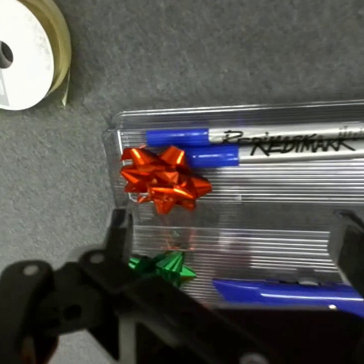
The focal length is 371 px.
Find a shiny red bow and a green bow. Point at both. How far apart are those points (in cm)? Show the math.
Shiny red bow: at (166, 179), depth ≈ 25.9 cm
Green bow: at (169, 267), depth ≈ 27.7 cm
Difference across the image ≈ 6.6 cm
Depth difference = 27.7 - 25.9 = 1.8 cm
Distance = √(difference across the image² + depth difference²) = √(6.6² + 1.8²) = 6.8 cm
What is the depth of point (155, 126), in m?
0.277
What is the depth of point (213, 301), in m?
0.318
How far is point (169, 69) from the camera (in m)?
0.257
